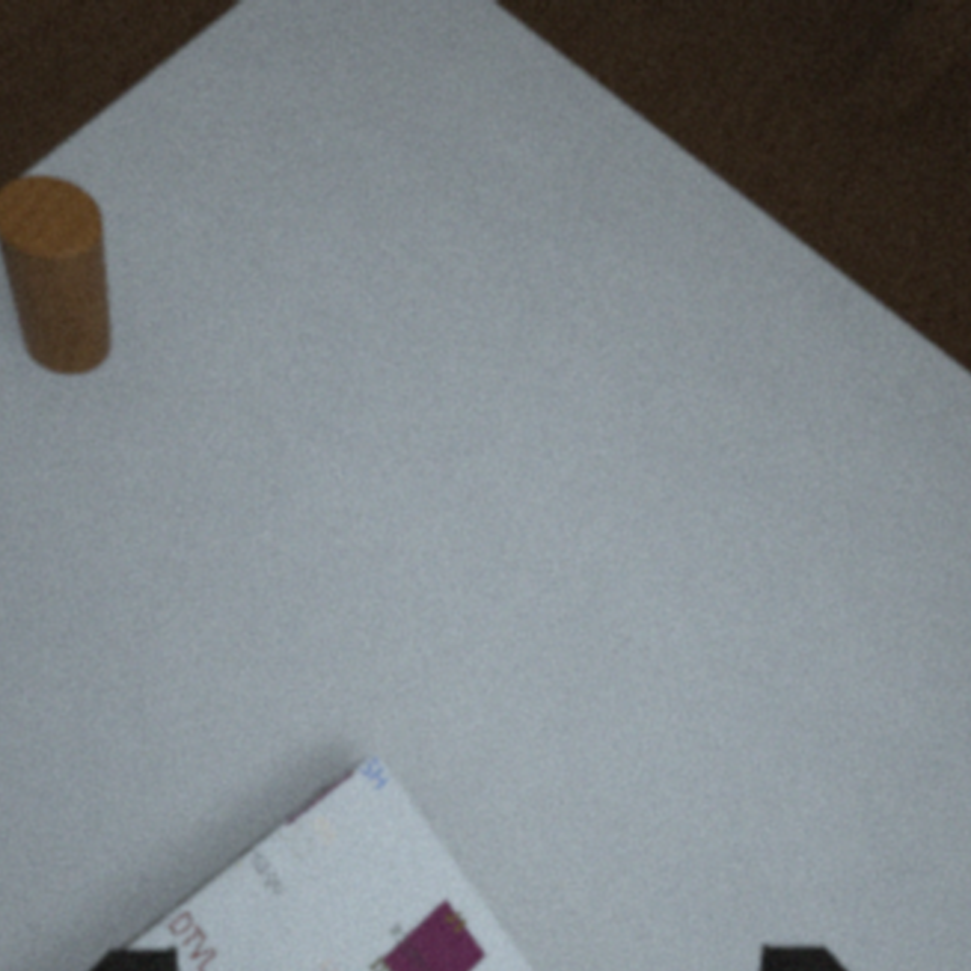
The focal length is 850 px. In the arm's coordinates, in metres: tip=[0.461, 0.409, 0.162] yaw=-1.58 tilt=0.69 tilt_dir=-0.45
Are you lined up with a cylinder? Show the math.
Cylinder: pixel (54, 271)
Going straight down, the gripper lands at: (286, 899)
Error right in the picture ≈ -0.091 m
Error up in the picture ≈ 0.178 m
Picture right, in the arm's axes = (cos(yaw), sin(yaw)) = (cos(-1.58), sin(-1.58)) = (-0.009, -1.000)
Picture up, in the arm's axes = (-sin(yaw), cos(yaw)) = (1.000, -0.009)
Move = error right × picture right + error up × picture up = -0.091 × (-0.009, -1.000) + 0.178 × (1.000, -0.009) = (0.179, 0.089) m
Goal = tip + move = (0.461, 0.409) + (0.179, 0.089) = (0.640, 0.498) m
Length of the move = √(0.179² + 0.089²) = 0.200 m
Lined up (within 0.02 m)? 0.200 ≥ 0.02, so no
